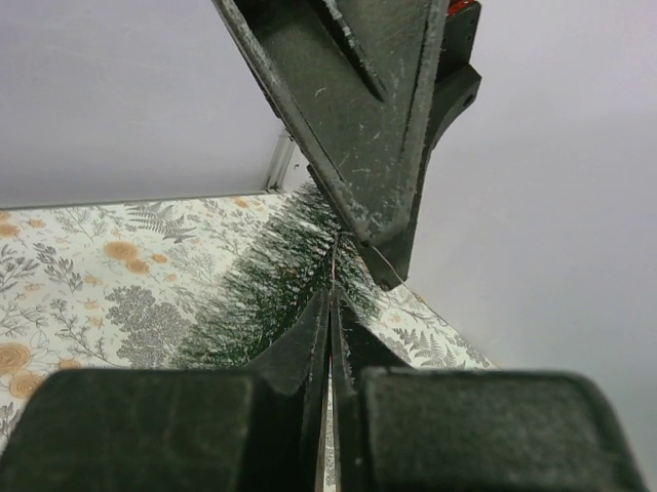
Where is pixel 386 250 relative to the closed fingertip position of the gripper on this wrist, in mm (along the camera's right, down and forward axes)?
(27, -19, 37)

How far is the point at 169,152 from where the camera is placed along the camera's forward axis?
0.786 m

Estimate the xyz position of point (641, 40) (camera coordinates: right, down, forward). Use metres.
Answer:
(0.420, -0.286, 0.542)

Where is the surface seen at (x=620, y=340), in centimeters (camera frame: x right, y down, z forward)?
(44.5, 14.0, 61.4)

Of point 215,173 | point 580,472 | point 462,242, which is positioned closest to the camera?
point 580,472

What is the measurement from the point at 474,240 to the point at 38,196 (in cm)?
76.2

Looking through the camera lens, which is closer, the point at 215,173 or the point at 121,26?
the point at 121,26

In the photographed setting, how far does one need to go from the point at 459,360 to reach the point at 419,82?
0.690m

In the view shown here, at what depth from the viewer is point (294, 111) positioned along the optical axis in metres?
0.098

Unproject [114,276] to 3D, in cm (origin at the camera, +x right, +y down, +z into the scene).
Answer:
(-30.1, 3.6, 55.1)

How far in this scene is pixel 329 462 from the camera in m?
0.093

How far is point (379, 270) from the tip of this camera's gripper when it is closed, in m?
0.045

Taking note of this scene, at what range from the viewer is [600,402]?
32mm

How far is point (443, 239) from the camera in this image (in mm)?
774

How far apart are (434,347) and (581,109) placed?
1.466 ft

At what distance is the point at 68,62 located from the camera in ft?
1.910

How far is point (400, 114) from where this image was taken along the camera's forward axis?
0.322 feet

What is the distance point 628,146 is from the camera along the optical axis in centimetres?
56.9

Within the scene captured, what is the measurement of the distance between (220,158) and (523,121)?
1.982ft

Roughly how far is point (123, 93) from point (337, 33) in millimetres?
692

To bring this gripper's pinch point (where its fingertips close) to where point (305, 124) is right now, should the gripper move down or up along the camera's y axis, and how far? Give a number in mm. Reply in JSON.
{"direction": "up", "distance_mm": 50}

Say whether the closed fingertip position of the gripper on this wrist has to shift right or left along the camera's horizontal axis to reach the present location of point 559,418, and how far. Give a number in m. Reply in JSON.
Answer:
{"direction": "right", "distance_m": 0.019}

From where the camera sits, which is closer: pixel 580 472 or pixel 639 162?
pixel 580 472

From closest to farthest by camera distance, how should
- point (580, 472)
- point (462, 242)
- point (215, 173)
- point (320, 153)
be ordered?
1. point (580, 472)
2. point (320, 153)
3. point (462, 242)
4. point (215, 173)

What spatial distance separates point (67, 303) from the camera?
0.483m

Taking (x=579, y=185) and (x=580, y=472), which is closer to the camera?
(x=580, y=472)

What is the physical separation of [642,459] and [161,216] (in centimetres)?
87.7
